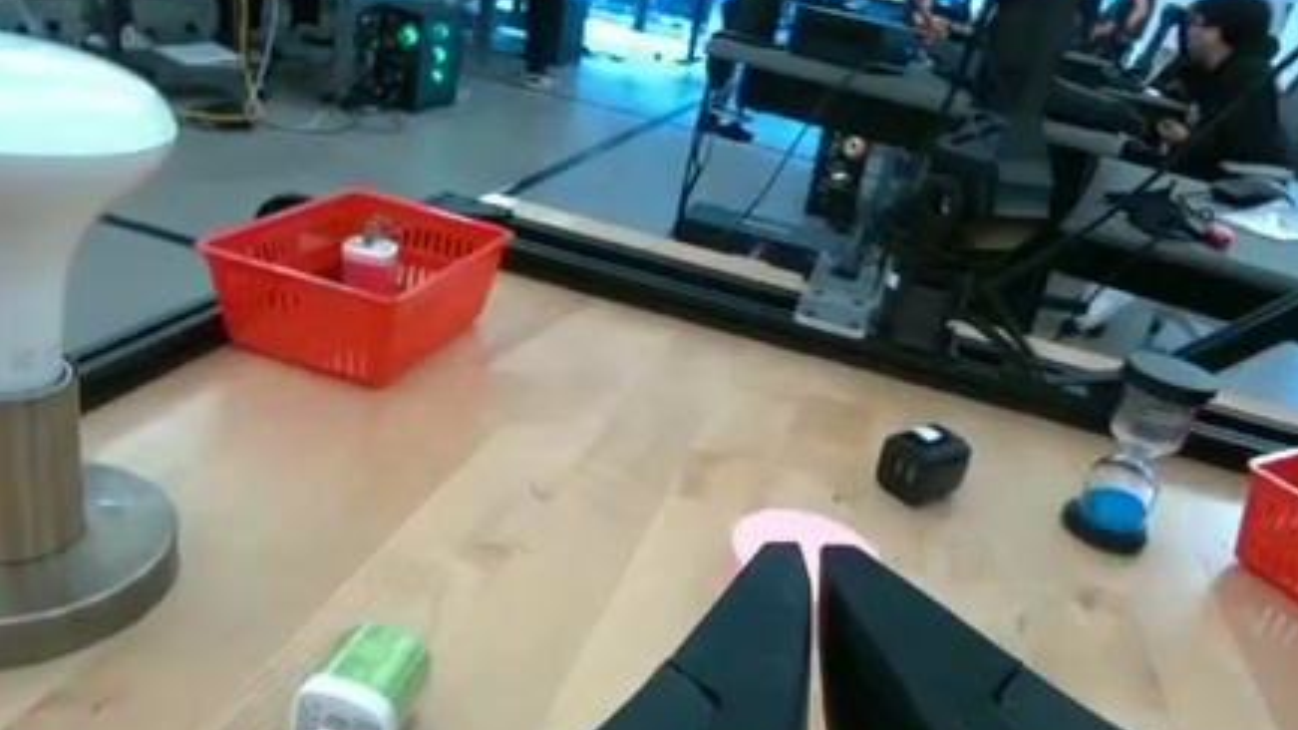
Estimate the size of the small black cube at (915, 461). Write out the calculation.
Real size ≈ 4.6 cm
Opposite edges: (880, 450), (962, 478)
Apparent size = √((962 − 880)² + (478 − 450)²) = 87 px
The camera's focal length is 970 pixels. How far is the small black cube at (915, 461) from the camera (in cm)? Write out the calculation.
Depth = focal length × real size / apparent size = 970 × 4.6 / 87 = 51.3 cm
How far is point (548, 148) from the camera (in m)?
4.715
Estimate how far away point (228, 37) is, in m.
4.358
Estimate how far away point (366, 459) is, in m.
0.443
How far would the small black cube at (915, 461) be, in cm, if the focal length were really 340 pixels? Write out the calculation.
Depth = focal length × real size / apparent size = 340 × 4.6 / 87 = 18.0 cm
